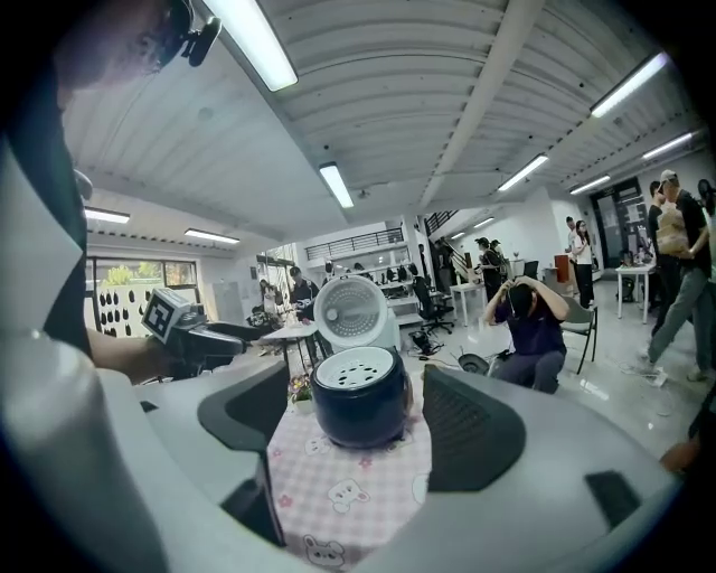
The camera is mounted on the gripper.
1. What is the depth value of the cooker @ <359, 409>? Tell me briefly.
0.33 m or so.
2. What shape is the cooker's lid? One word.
Round
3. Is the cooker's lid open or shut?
The cooker's lid is open.
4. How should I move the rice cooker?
Close the lid, keep it upright.
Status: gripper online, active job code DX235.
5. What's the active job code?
It's DX235.
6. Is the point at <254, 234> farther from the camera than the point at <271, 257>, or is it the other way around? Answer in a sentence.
The point at <271, 257>, it's more distant.
